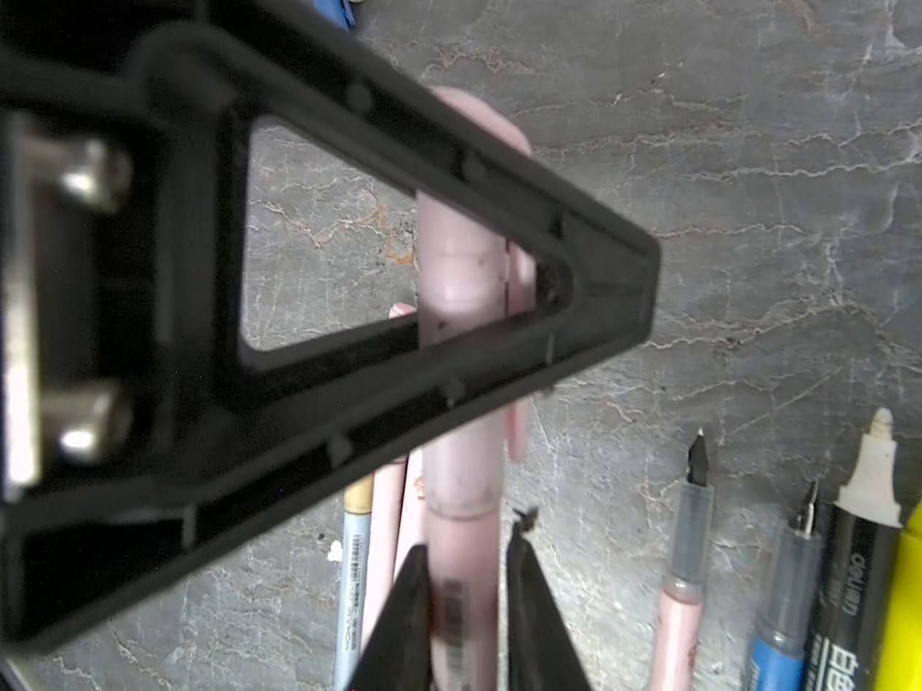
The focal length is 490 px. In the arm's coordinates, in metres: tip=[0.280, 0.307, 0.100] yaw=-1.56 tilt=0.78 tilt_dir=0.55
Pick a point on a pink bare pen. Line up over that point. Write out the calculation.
Pink bare pen: at (684, 586)
Spot straight below the gripper: (576, 489)
Offset right in the image ≈ 0.033 m
Offset up in the image ≈ -0.022 m
Image right, in the arm's axes = (cos(yaw), sin(yaw)) = (cos(-1.56), sin(-1.56)) = (0.011, -1.000)
Image up, in the arm's axes = (-sin(yaw), cos(yaw)) = (1.000, 0.011)
Move = offset right · image right + offset up · image up = 0.033 · (0.011, -1.000) + (-0.022) · (1.000, 0.011) = (-0.022, -0.033) m
New position = tip + move = (0.280, 0.307) + (-0.022, -0.033) = (0.258, 0.274) m
Distance to move = √((-0.022)² + (-0.033)²) = 0.040 m
Lined up before moving (within 0.02 m)? 0.040 ≥ 0.02, so no
